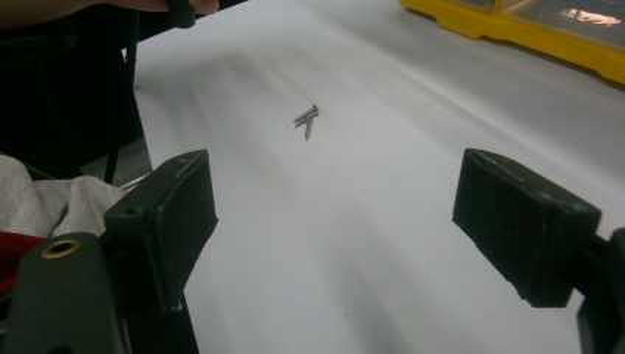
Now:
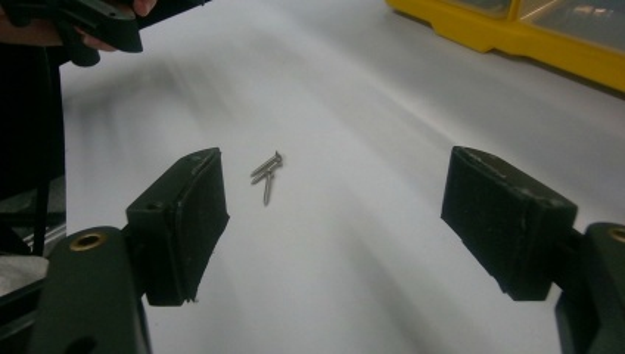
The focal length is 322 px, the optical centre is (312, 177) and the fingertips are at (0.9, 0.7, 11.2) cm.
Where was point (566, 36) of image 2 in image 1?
[536, 23]
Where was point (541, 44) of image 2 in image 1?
[518, 30]
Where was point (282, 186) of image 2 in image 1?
[319, 129]
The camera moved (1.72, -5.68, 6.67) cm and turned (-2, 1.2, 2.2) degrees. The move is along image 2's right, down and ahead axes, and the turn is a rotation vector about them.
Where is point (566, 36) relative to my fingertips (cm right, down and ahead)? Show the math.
Match in image 1: (536, 23)
Lens distortion: small
Without the rotation = (536, 23) rotated by (2, -1.2, -2.2) degrees = (524, 3)
Shift in x = 524 - 566 = -42 px
Pixels from centre = 524 - 312 = 212 px
Depth = (focal length * move right - pixels from centre * move ahead) / shift = (322 * 1.72 - 212 * 6.67) / (-42) = (553.84 - 1414.04) / (-42) = -860.2 / (-42) = 20.5 cm
Right of the camera: about 16.4 cm
Down from the camera: about -9.0 cm
From the fingertips = (right, down, depth) - fingertips = (16.4, -9.0, 20.5) - (0.9, 0.7, 11.2) = (15.5, -9.7, 9.3) cm
Is that point where the fingertips would close? no
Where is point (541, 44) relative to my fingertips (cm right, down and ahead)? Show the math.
Match in image 1: (518, 30)
Lens distortion: small
Without the rotation = (518, 30) rotated by (2, -1.2, -2.2) degrees = (506, 10)
Shift in x = 506 - 541 = -35 px
Pixels from centre = 506 - 312 = 194 px
Depth = (focal length * move right - pixels from centre * move ahead) / shift = (322 * 1.72 - 194 * 6.67) / (-35) = (553.84 - 1293.98) / (-35) = -740.14 / (-35) = 21.1 cm
Right of the camera: about 15.3 cm
Down from the camera: about -8.7 cm
From the fingertips = (right, down, depth) - fingertips = (15.3, -8.7, 21.1) - (0.9, 0.7, 11.2) = (14.4, -9.4, 9.9) cm
Is that point where the fingertips would close? no
